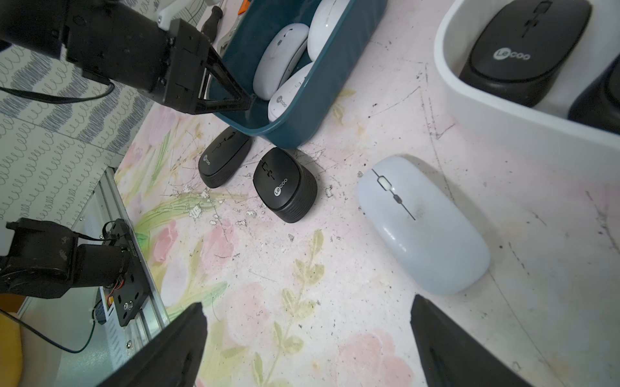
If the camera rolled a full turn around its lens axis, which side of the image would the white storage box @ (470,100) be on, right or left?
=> Right
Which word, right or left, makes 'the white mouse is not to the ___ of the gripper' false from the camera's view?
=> Right
